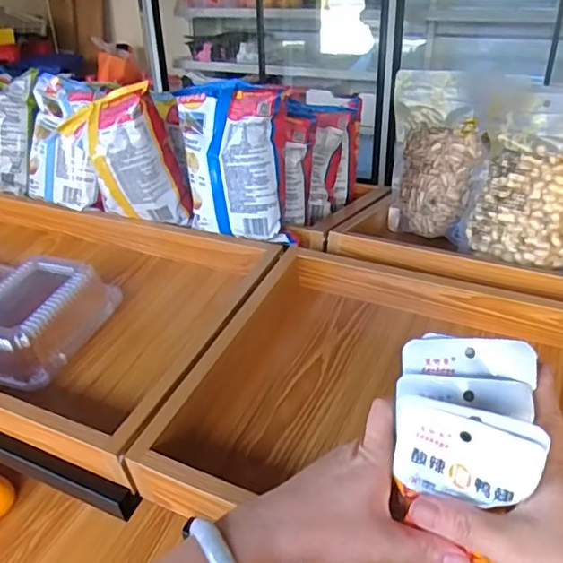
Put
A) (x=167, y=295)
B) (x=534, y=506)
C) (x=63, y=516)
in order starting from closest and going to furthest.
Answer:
1. (x=534, y=506)
2. (x=167, y=295)
3. (x=63, y=516)

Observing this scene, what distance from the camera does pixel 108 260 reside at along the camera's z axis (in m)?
0.799

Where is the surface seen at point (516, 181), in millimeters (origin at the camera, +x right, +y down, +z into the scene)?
(281, -119, 666)

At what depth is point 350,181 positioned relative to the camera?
0.946m

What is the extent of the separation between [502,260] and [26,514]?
2.798ft

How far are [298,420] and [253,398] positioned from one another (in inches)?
2.14

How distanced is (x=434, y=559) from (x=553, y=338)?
31.2 cm

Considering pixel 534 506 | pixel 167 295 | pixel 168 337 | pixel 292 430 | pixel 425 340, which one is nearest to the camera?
pixel 534 506

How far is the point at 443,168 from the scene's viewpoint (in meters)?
0.803

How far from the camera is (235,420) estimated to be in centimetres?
54.6

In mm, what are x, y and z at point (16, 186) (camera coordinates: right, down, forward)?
(-416, -150, 876)

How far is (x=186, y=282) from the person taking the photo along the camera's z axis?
0.741 metres

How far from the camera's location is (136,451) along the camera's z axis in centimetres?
47.3

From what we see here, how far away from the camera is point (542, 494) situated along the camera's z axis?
32.9 centimetres

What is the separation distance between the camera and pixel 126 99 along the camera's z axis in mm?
680

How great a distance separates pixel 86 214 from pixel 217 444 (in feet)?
1.478

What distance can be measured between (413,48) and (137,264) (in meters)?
2.320

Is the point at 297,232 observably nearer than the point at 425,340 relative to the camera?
No

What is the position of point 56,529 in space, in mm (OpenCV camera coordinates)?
(-365, 403, 906)

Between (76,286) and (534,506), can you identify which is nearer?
(534,506)

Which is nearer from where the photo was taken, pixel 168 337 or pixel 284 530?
pixel 284 530

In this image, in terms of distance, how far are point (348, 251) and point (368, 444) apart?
359 millimetres

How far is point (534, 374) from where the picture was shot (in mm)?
381
